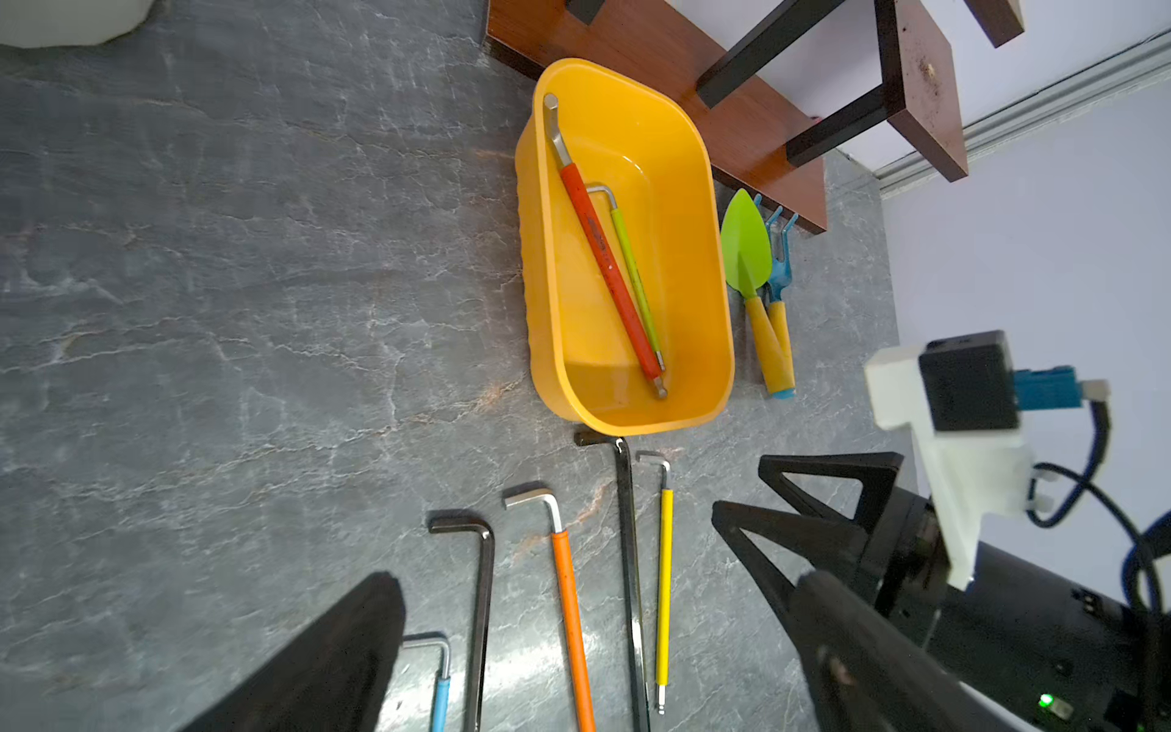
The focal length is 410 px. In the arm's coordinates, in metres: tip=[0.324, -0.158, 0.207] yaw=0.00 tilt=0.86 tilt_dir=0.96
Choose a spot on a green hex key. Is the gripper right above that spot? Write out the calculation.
Green hex key: pixel (634, 279)
Where the gripper would land: (417, 507)
Offset right in the picture ≈ 0.160 m
Offset up in the picture ≈ 0.167 m
Picture right, in the arm's axes = (cos(yaw), sin(yaw)) = (cos(0.00), sin(0.00)) = (1.000, 0.000)
Picture up, in the arm's axes = (-sin(yaw), cos(yaw)) = (0.000, 1.000)
Move = offset right × picture right + offset up × picture up = 0.160 × (1.000, 0.000) + 0.167 × (0.000, 1.000) = (0.160, 0.167) m
Goal = tip + move = (0.324, -0.158) + (0.160, 0.167) = (0.484, 0.009) m
Distance to move = √(0.160² + 0.167²) = 0.231 m
Lined up (within 0.02 m)? 0.231 ≥ 0.02, so no
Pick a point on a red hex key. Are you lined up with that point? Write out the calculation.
Red hex key: pixel (602, 254)
Where the gripper would land: (417, 507)
Offset right in the picture ≈ 0.124 m
Offset up in the picture ≈ 0.178 m
Picture right, in the arm's axes = (cos(yaw), sin(yaw)) = (cos(0.00), sin(0.00)) = (1.000, 0.000)
Picture up, in the arm's axes = (-sin(yaw), cos(yaw)) = (0.000, 1.000)
Move = offset right × picture right + offset up × picture up = 0.124 × (1.000, 0.000) + 0.178 × (0.000, 1.000) = (0.124, 0.178) m
Goal = tip + move = (0.324, -0.158) + (0.124, 0.178) = (0.448, 0.020) m
Distance to move = √(0.124² + 0.178²) = 0.217 m
Lined up (within 0.02 m)? 0.217 ≥ 0.02, so no
